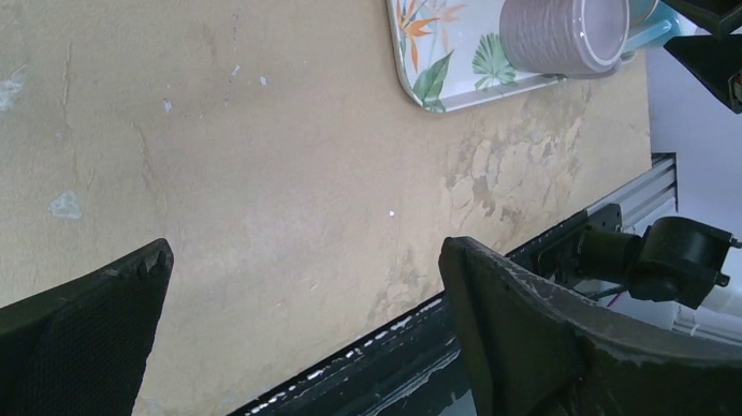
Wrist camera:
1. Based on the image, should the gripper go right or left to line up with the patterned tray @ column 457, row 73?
Right.
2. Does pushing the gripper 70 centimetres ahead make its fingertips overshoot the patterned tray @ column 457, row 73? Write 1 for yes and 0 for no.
1
